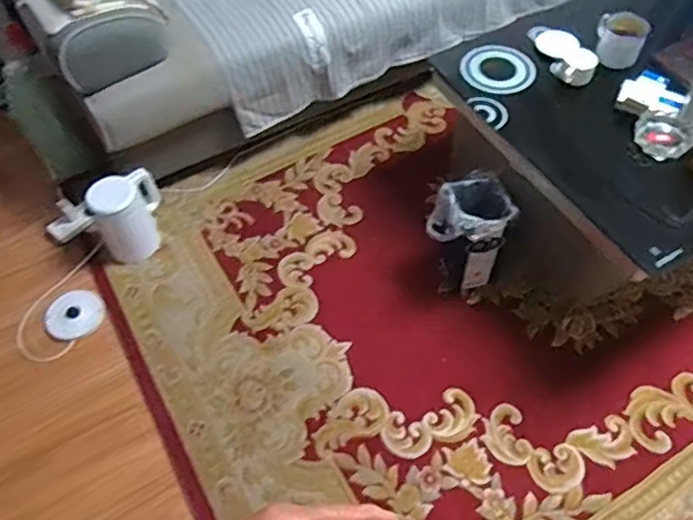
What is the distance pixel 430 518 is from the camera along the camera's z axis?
1334 millimetres

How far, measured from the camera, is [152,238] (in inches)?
67.55

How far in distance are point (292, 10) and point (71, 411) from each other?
1198mm

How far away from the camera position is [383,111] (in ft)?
6.626

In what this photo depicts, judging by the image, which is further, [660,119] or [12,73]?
[12,73]

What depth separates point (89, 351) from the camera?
5.119 ft

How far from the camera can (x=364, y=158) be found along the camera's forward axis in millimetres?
1912

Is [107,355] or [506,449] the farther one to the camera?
[107,355]

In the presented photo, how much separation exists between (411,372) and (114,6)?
3.799ft

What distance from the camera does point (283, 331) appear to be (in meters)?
1.594

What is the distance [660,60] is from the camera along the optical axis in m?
1.413

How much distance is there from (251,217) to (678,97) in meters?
1.144

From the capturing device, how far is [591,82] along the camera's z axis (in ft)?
4.788

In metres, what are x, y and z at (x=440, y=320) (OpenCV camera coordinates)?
(0.249, 0.161, 1.606)

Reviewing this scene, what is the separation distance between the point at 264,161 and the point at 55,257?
0.669m

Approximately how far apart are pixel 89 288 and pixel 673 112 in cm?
154.5

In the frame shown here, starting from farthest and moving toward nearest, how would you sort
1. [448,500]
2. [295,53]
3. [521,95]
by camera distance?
[295,53]
[521,95]
[448,500]

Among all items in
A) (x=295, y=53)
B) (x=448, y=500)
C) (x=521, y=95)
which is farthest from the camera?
(x=295, y=53)

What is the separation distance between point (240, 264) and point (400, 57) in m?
0.811

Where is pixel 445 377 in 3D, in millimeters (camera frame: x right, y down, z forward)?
(247, 294, 1518)

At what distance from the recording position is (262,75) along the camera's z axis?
5.518ft

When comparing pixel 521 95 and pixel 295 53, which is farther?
pixel 295 53

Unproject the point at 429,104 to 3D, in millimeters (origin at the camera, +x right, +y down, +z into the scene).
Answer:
(282, -528, 2061)
